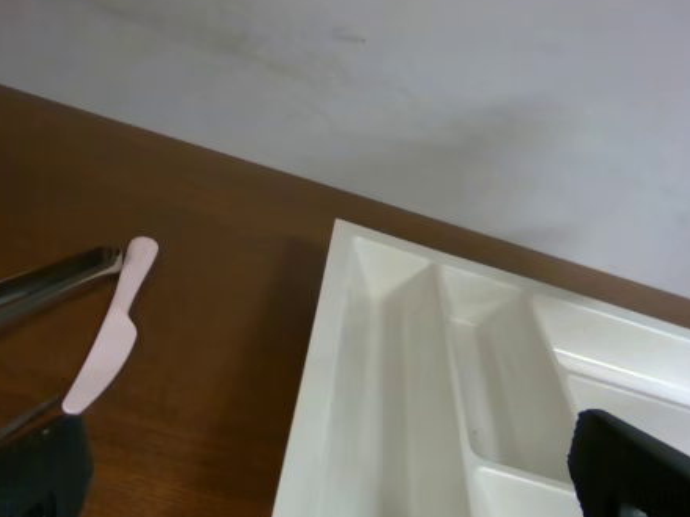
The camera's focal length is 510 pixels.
- Who's farther from the camera here, pixel (226, 445) or pixel (174, 0)?
- Pixel (174, 0).
- Estimate the distance that separates pixel (226, 445) and pixel (188, 152). I need it in cm.
- About 40.1 cm.
- Seen from the camera, which is farther off, pixel (615, 144) or pixel (682, 502)?
- Pixel (615, 144).
- Looking at this photo, what's the depth of pixel (188, 152) in cm?
- About 58.9 cm.
- What's the distance between pixel (682, 502) and pixel (196, 494) in cm?
- About 23.6 cm.
